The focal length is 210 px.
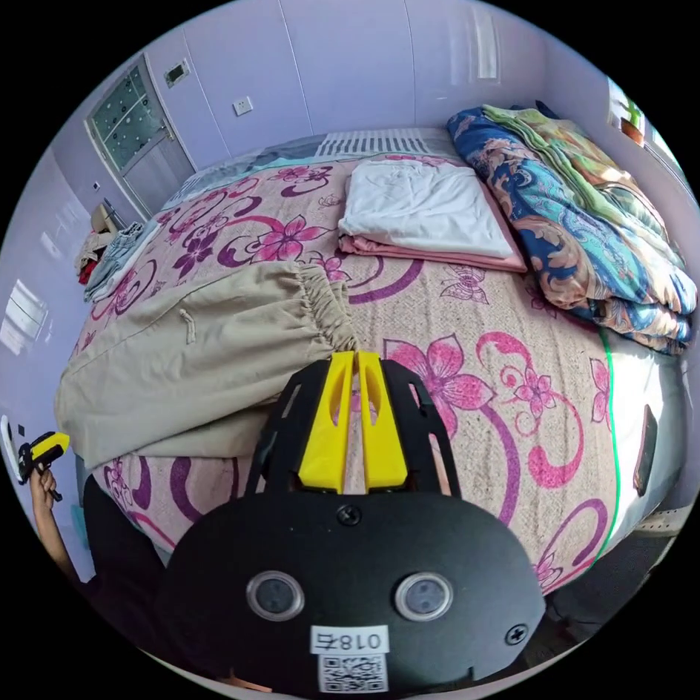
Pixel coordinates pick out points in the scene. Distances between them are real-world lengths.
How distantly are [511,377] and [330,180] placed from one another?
1.784 feet

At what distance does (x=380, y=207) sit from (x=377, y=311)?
185 mm

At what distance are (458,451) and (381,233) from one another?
267 millimetres

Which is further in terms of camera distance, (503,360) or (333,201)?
(333,201)

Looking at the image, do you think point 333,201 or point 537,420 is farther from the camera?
point 333,201

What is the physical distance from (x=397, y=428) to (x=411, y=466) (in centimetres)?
1.6

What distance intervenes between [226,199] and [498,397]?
780 millimetres

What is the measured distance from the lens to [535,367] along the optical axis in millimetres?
190

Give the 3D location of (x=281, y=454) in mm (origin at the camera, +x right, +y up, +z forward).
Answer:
(-24, -36, 65)

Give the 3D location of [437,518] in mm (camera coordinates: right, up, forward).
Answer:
(23, -44, 41)

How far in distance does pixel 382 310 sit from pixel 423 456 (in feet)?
0.664

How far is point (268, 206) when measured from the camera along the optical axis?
391mm

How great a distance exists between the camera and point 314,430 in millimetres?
74

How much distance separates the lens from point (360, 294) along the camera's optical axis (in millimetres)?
261

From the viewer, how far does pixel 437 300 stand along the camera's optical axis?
0.245 meters

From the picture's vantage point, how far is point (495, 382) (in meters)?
0.191

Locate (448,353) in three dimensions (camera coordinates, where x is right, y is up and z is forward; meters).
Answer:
(0.107, -0.003, 0.211)

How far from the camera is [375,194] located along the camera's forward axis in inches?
12.34

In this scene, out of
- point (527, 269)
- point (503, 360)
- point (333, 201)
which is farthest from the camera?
point (333, 201)

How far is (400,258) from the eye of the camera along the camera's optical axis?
0.913ft

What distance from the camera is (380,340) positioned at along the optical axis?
22.8 centimetres

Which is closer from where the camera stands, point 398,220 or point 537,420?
point 537,420

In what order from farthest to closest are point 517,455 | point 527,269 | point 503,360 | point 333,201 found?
point 333,201 → point 527,269 → point 503,360 → point 517,455
